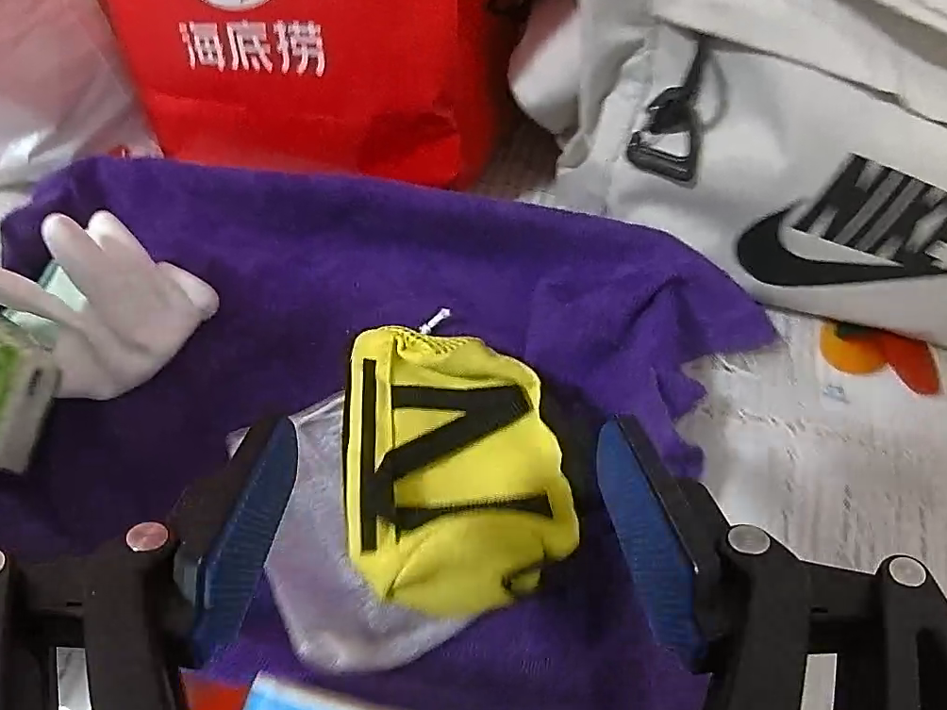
Question: If the arm must approach the glove from the side without crossing over the yellow pouch in the image, should it come from the right or left?
[1] right
[2] left
Answer: 2

Question: Trimming the picture strip by strip from its top, does the yellow pouch survive longer than the glove?
[1] no
[2] yes
Answer: 2

Question: Suppose the photo is turned upside down. Does the glove end up nearer the top than the yellow pouch?
[1] yes
[2] no
Answer: 2

Question: If the glove gets towed away from the middle of the image, which side goes first, right or left?
[1] right
[2] left
Answer: 2

